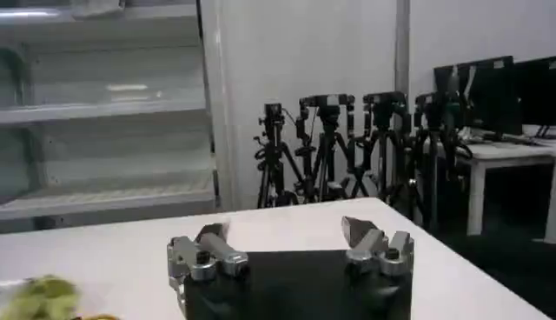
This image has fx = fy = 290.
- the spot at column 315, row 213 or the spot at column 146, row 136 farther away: The spot at column 146, row 136
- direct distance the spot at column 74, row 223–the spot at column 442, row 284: 1.7 m
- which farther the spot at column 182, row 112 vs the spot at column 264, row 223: The spot at column 182, row 112
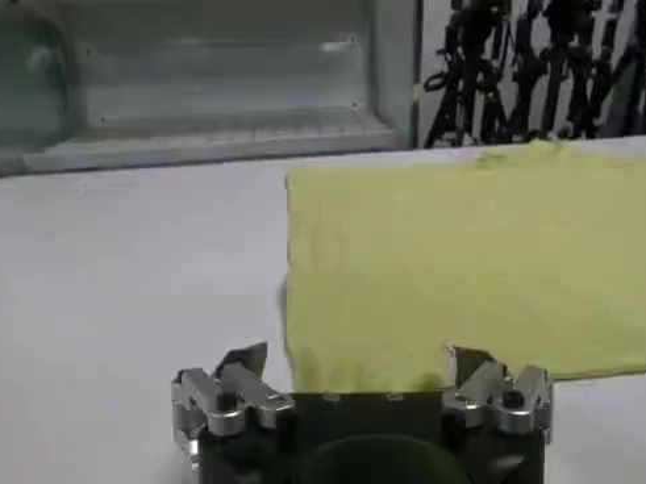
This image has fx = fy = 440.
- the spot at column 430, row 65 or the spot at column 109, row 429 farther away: The spot at column 430, row 65
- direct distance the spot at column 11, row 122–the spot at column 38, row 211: 0.7 m
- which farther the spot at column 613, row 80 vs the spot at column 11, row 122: The spot at column 613, row 80
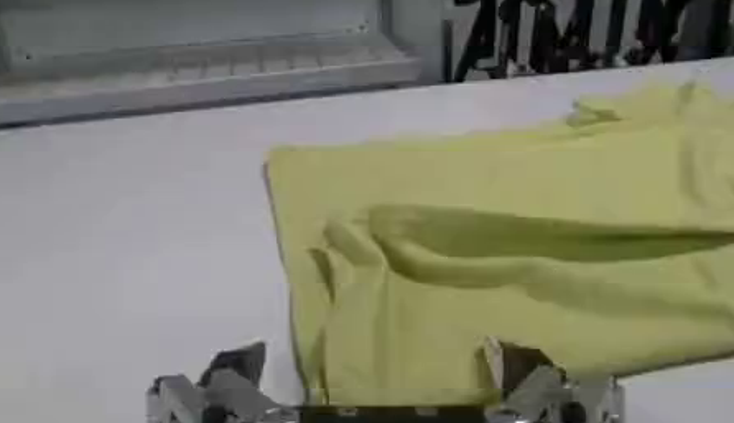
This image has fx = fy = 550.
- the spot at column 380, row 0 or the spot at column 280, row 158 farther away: The spot at column 380, row 0
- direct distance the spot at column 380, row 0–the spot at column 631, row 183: 1.1 m
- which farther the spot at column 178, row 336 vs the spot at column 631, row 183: The spot at column 631, row 183
